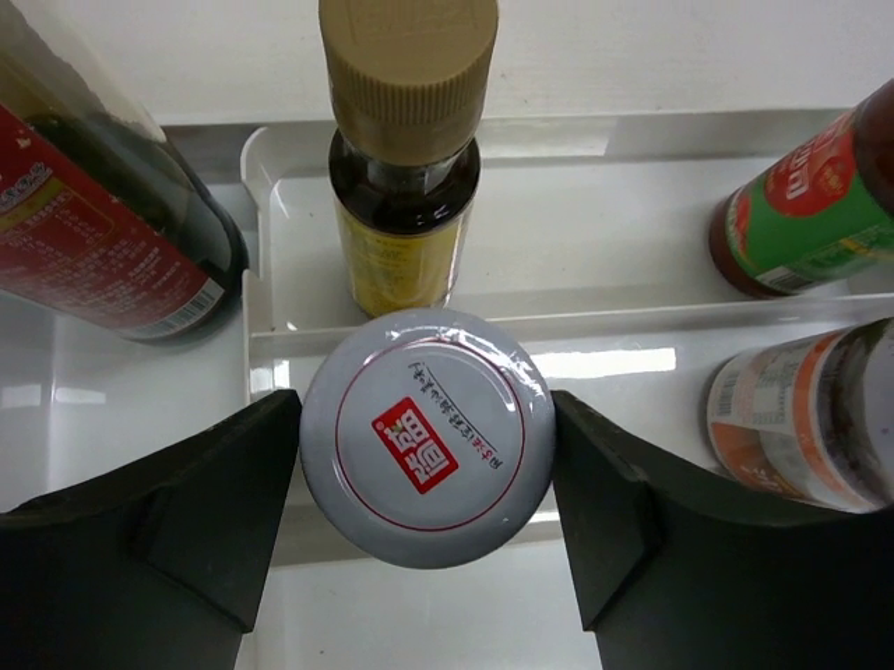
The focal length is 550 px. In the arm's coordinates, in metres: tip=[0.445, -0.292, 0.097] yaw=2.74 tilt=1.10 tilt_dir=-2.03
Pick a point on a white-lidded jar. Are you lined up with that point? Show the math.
White-lidded jar: pixel (429, 422)
Where the gripper would land if lowered vertically: (419, 403)
Offset right in the picture ≈ 0.001 m
Offset up in the picture ≈ -0.007 m
Picture right, in the arm's axes = (cos(yaw), sin(yaw)) = (cos(2.74), sin(2.74)) = (-0.920, 0.391)
Picture up, in the arm's axes = (-sin(yaw), cos(yaw)) = (-0.391, -0.920)
Move = offset right × picture right + offset up × picture up = 0.001 × (-0.920, 0.391) + (-0.007) × (-0.391, -0.920) = (0.002, 0.007) m
Goal = tip + move = (0.445, -0.292) + (0.002, 0.007) = (0.447, -0.285) m
Length of the move = √(0.002² + 0.007²) = 0.007 m
Lined up (within 0.02 m)? 0.007 < 0.02, so yes
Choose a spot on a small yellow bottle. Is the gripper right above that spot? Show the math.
Small yellow bottle: pixel (408, 63)
Where the gripper would land if lowered vertically: (419, 403)
Offset right in the picture ≈ -0.006 m
Offset up in the picture ≈ 0.043 m
Picture right, in the arm's axes = (cos(yaw), sin(yaw)) = (cos(2.74), sin(2.74)) = (-0.920, 0.391)
Picture up, in the arm's axes = (-sin(yaw), cos(yaw)) = (-0.391, -0.920)
Move = offset right × picture right + offset up × picture up = -0.006 × (-0.920, 0.391) + 0.043 × (-0.391, -0.920) = (-0.011, -0.042) m
Goal = tip + move = (0.445, -0.292) + (-0.011, -0.042) = (0.434, -0.334) m
Length of the move = √((-0.011)² + (-0.042)²) = 0.043 m
Lined up (within 0.02 m)? 0.043 ≥ 0.02, so no
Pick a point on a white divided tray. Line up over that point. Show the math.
White divided tray: pixel (588, 261)
Where the gripper would land if lowered vertically: (419, 403)
Offset right in the picture ≈ 0.079 m
Offset up in the picture ≈ 0.069 m
Picture right, in the arm's axes = (cos(yaw), sin(yaw)) = (cos(2.74), sin(2.74)) = (-0.920, 0.391)
Picture up, in the arm's axes = (-sin(yaw), cos(yaw)) = (-0.391, -0.920)
Move = offset right × picture right + offset up × picture up = 0.079 × (-0.920, 0.391) + 0.069 × (-0.391, -0.920) = (-0.100, -0.033) m
Goal = tip + move = (0.445, -0.292) + (-0.100, -0.033) = (0.345, -0.325) m
Length of the move = √((-0.100)² + (-0.033)²) = 0.105 m
Lined up to begin with (within 0.02 m)? 0.105 ≥ 0.02, so no
